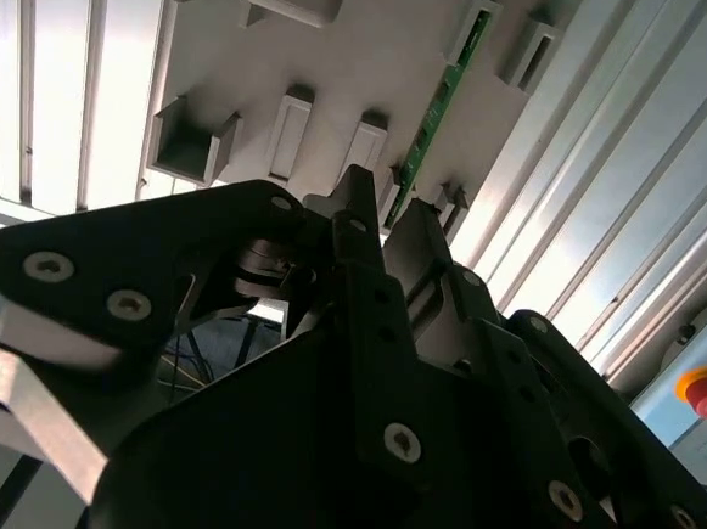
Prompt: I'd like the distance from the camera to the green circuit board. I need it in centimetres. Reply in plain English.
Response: Looking through the camera, the green circuit board is about 26.5 cm away.

